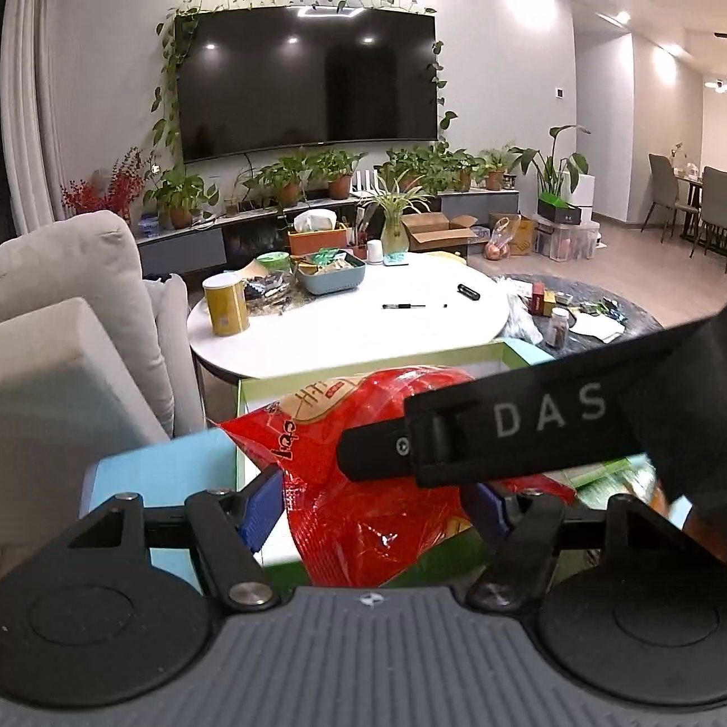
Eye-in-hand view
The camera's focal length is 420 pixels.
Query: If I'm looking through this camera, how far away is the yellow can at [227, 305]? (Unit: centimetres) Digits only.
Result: 80.7
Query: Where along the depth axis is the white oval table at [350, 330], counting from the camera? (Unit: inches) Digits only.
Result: 32.2
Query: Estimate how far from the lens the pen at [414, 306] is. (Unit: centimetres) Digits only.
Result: 90.8
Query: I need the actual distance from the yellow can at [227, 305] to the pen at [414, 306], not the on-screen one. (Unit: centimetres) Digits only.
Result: 40.0
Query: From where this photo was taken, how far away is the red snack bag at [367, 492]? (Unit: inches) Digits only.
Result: 5.2
